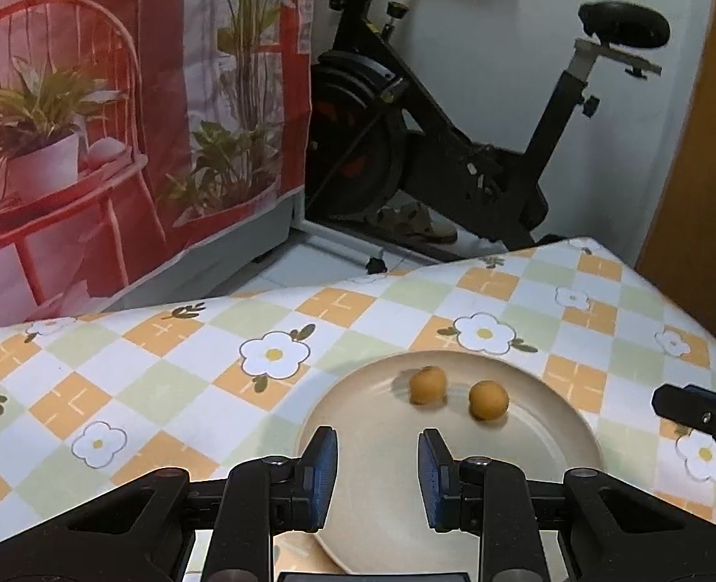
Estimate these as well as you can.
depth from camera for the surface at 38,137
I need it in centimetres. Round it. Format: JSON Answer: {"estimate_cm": 62}
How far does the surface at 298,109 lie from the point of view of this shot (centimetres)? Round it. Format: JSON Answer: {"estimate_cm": 116}
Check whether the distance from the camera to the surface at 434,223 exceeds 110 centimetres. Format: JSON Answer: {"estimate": true}
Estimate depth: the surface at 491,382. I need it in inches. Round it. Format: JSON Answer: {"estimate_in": 13}
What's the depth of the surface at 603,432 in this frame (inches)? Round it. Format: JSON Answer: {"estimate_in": 13}
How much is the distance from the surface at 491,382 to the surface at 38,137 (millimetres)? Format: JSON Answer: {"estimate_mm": 741}
